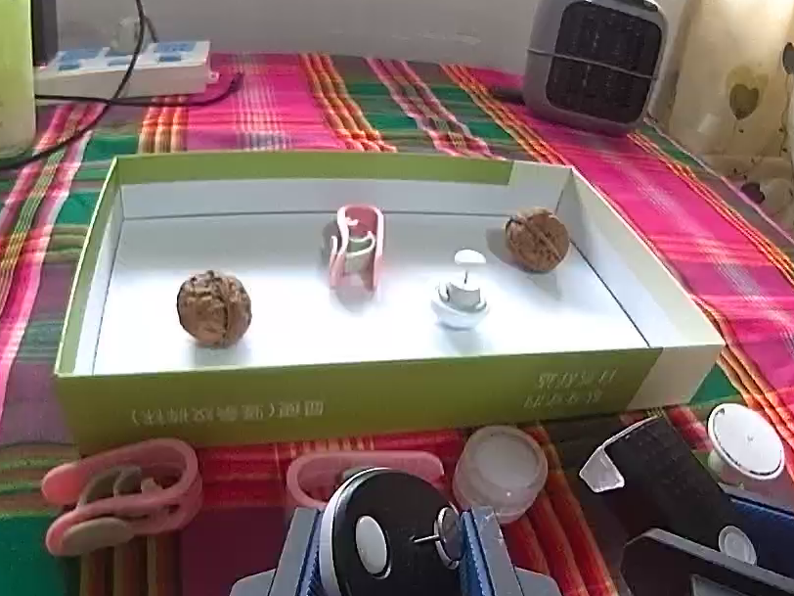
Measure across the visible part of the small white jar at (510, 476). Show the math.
Actual size: about 2.7 cm
Edges: (460, 452), (540, 491)
Size in the image = sqrt((540 - 460)^2 + (491 - 452)^2) = 89 px
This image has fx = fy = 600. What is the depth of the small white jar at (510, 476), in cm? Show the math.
Distance from the camera = focal length * actual size / size in the image = 600 * 2.7 / 89 = 18.2 cm
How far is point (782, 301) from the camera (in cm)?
32.8
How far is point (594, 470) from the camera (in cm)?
14.5
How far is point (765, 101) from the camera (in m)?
0.629
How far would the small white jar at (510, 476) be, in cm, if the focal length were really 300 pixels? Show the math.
Distance from the camera = focal length * actual size / size in the image = 300 * 2.7 / 89 = 9.1 cm
